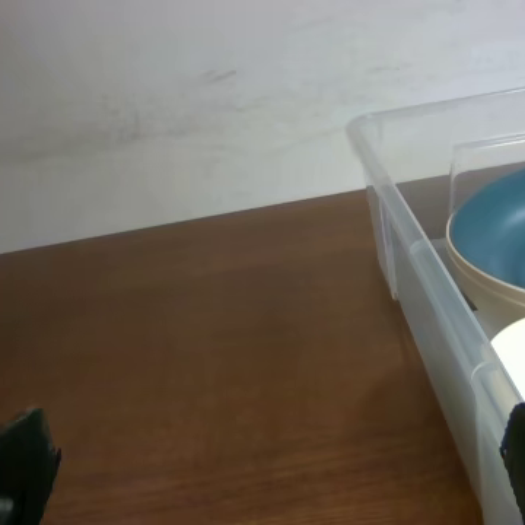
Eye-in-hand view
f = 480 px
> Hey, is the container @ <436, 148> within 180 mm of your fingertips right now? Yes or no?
no
